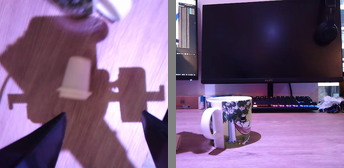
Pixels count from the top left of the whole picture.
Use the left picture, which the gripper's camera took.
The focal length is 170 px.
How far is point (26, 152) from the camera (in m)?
0.076
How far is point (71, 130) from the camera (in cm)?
21.0
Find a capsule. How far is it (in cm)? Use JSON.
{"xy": [75, 78], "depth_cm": 20.6}
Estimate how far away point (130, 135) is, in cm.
20.7
